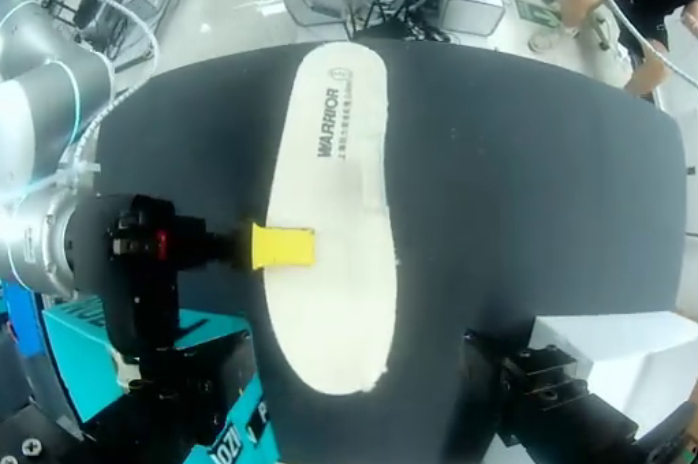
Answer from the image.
* **width (the insole) (inches):** 3.0
* **distance camera to the insole (inches):** 7.0
